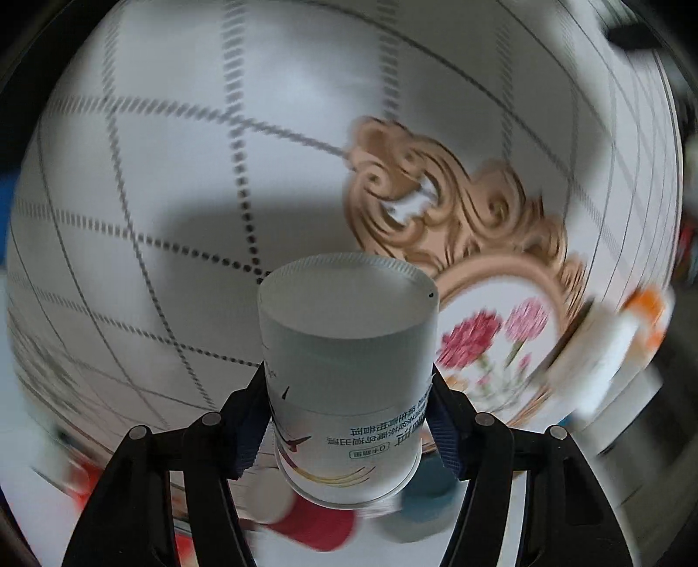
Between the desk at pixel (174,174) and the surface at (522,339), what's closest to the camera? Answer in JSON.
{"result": "desk at pixel (174,174)"}
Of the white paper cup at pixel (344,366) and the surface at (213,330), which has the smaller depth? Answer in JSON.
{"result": "white paper cup at pixel (344,366)"}
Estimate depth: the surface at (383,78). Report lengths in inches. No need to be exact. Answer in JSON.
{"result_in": 3}
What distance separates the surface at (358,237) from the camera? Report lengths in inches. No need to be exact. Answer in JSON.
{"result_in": 5}
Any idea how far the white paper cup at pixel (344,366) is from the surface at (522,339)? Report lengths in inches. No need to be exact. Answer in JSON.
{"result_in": 7}
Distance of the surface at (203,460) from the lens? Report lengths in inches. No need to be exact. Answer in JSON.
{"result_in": 2}
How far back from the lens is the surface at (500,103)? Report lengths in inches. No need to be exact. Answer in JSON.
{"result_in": 3}
